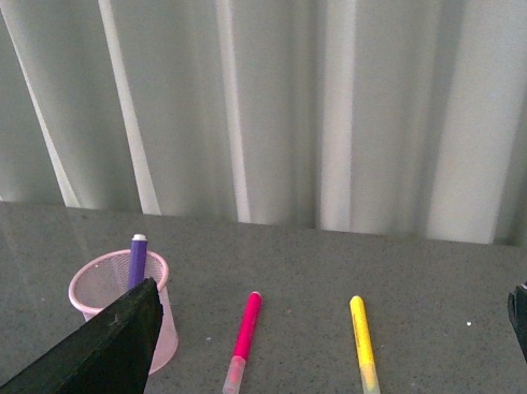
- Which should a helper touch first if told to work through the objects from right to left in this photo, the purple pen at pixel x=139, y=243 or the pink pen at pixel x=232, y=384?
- the pink pen
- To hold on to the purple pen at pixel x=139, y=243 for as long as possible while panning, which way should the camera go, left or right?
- left
